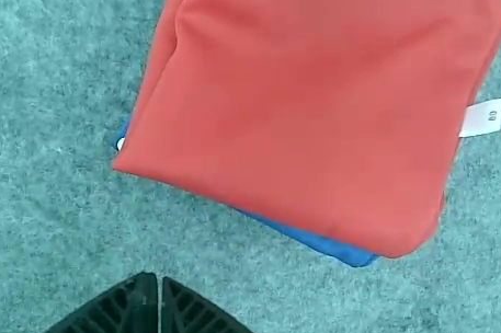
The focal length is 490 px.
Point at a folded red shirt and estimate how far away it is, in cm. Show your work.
Pixel: (326, 89)
Edge pixels: (165, 3), (467, 106)
Apparent size = √((467 - 165)² + (106 - 3)²) = 319 px
Physical size ≈ 14.0 cm
Distance from the camera = focal length × physical size / apparent size = 490 × 14.0 / 319 = 21.5 cm
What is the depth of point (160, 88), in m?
0.21
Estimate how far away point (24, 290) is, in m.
0.26
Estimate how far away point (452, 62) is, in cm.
21.7
